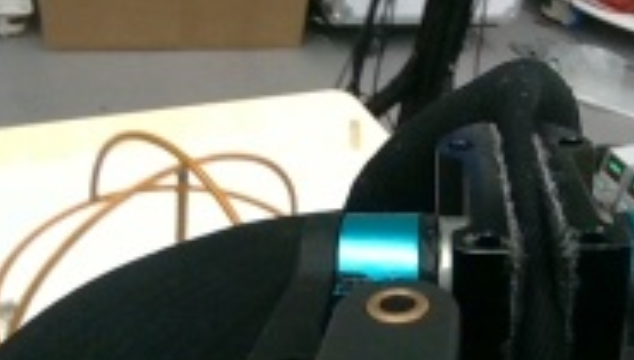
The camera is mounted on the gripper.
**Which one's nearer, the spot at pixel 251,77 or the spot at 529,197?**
the spot at 529,197

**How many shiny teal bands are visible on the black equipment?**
Just one

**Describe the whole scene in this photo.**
Black mechanical parts with a shiny teal band and a brass-coloured ring fill the foreground. Behind them, thin orange-brown cord loops across a pale, brightly lit surface. A grey floor and a brown box-like object are visible in the background.

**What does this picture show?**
It shows a close view of black robotic hardware in front of a bright, pale surface with looping orange-brown cord on it.

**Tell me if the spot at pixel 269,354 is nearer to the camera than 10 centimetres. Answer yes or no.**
yes

